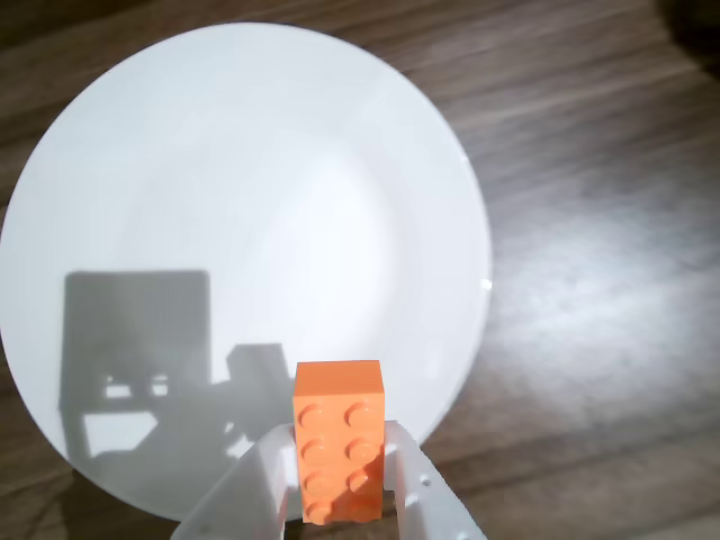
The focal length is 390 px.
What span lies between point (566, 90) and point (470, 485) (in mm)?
161

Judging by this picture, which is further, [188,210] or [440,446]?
[188,210]

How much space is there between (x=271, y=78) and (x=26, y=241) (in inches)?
4.81

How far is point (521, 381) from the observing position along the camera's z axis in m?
0.144

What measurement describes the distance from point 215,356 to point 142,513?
0.064 m

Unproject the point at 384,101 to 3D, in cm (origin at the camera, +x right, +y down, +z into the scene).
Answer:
(2.2, -7.6, 15.5)

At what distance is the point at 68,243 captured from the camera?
0.168 m

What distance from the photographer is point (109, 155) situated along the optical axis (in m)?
0.175

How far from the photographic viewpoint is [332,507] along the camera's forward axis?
0.281ft

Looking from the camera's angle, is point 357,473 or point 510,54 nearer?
point 357,473

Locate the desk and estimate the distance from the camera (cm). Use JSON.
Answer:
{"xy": [608, 282], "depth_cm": 14.7}

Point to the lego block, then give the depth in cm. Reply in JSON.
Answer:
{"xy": [339, 440], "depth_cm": 8.1}

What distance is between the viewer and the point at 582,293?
0.147 meters

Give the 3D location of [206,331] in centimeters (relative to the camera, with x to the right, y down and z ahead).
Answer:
(-5.2, 1.5, 16.4)

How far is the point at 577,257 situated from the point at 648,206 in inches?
1.36

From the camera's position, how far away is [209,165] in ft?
0.582

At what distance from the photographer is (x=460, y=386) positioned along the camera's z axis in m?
0.133

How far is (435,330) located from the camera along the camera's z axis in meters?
0.143

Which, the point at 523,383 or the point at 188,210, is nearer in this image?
the point at 523,383
